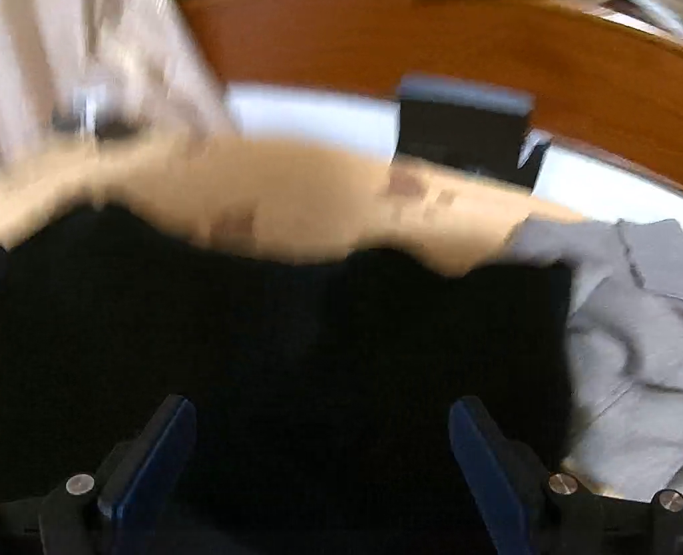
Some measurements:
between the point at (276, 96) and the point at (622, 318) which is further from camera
the point at (276, 96)
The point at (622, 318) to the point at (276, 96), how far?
roughly 35.0cm
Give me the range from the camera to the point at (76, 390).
roughly 15.7cm
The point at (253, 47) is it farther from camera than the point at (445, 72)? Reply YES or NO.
YES
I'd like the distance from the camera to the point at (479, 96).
roughly 25.9cm
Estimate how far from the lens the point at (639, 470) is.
roughly 12.1cm
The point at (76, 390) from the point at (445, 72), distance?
roughly 31.7cm
